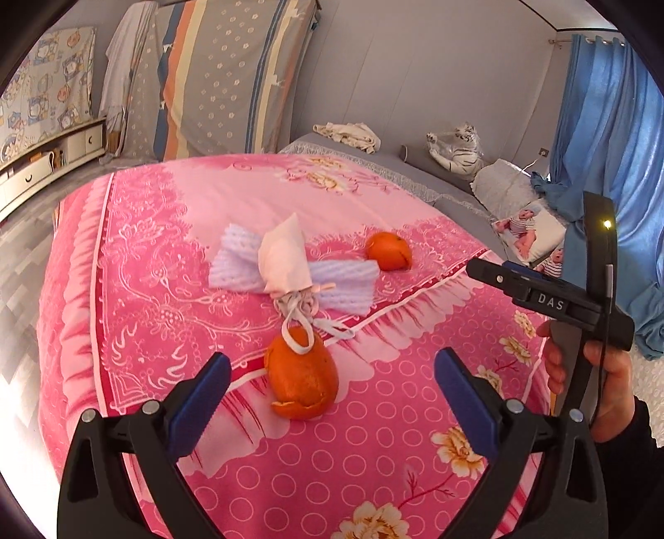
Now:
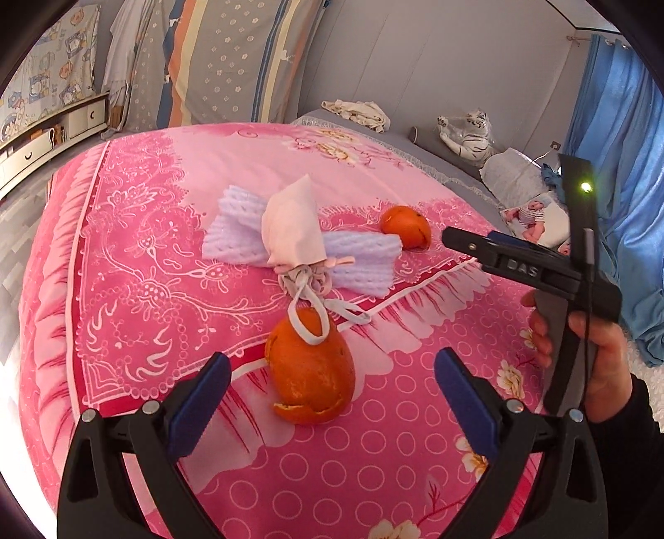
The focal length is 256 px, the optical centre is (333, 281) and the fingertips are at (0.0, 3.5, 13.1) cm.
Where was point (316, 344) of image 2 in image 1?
[304, 354]
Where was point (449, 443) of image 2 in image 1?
[424, 437]
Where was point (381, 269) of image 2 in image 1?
[362, 291]
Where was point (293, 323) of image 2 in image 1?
[285, 338]
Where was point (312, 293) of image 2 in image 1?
[300, 314]
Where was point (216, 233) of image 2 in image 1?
[219, 265]
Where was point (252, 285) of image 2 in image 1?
[252, 308]
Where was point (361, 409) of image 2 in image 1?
[346, 409]
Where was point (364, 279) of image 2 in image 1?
[347, 300]
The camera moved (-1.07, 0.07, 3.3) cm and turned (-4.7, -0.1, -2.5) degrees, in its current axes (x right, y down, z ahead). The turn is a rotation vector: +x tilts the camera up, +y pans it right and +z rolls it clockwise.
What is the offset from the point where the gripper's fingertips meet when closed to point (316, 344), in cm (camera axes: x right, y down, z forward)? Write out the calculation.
Same point in image 1: (304, 354)
Lens distortion: small
With the camera's turn undone = (304, 354) rotated by (4.7, 0.1, 2.5) degrees = (302, 330)
Parallax in x = 302 − 316 = -14 px
Pixels from centre = 302 − 333 = -31 px
Depth = (focal length × move right − pixels from centre × move ahead) ÷ parallax = (256 × (-1.07) − (-31) × 3.3) ÷ (-14) = (-273.92 − (-102.3)) ÷ (-14) = -171.62 ÷ (-14) = 12.3 cm
Right of the camera = (x − centre x) × depth ÷ focal length = (316 − 333) × 12.3 ÷ 256 = -0.8 cm
Down from the camera = (y − centre y) × depth ÷ focal length = (344 − 281) × 12.3 ÷ 256 = 3.0 cm
From the fingertips = (right, down, depth) − fingertips = (-0.8, 3.0, 12.3) − (0.0, 3.5, 13.1) = (-0.8, -0.5, -0.8) cm
Between the fingers? yes
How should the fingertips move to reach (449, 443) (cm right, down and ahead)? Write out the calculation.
Same point in image 1: (424, 437)
Lens distortion: too large to triangulate
Depth by eye ≈ 12.2 cm
Right of the camera ≈ 7.1 cm
Down from the camera ≈ 9.9 cm
From the fingertips = (right, down, depth) − fingertips = (7.1, 9.9, 12.2) − (0.0, 3.5, 13.1) = (7.1, 6.4, -0.9) cm
Between the fingers? no
